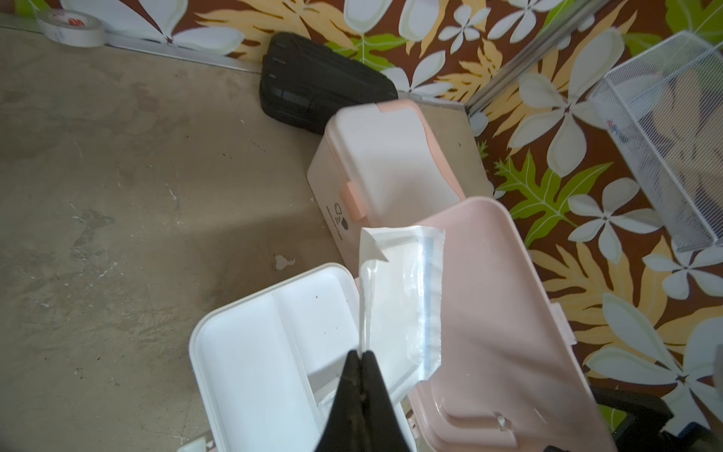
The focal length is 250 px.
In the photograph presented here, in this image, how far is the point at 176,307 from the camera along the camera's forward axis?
1.025ft

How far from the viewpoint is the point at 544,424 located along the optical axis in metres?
0.21

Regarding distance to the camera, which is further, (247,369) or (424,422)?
(424,422)

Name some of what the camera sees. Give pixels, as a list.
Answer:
- gauze packet (403, 297)

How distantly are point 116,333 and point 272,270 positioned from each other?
176 millimetres

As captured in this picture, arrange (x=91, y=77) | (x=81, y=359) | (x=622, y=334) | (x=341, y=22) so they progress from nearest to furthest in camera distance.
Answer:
1. (x=81, y=359)
2. (x=91, y=77)
3. (x=341, y=22)
4. (x=622, y=334)

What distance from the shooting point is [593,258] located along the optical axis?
0.53 meters

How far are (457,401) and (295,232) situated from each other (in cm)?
29.5

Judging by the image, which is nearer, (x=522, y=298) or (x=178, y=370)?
(x=522, y=298)

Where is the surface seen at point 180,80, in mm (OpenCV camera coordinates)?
(-281, -209, 396)

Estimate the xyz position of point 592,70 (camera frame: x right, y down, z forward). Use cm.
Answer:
(47.8, -29.4, 51.9)

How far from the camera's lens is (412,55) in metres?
0.56

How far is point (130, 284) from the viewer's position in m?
0.30

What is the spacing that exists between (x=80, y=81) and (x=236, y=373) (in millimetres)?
416

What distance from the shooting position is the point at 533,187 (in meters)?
0.63

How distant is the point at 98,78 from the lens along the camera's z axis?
1.140 feet

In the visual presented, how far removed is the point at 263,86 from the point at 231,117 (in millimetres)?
72

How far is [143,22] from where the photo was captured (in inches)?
15.37
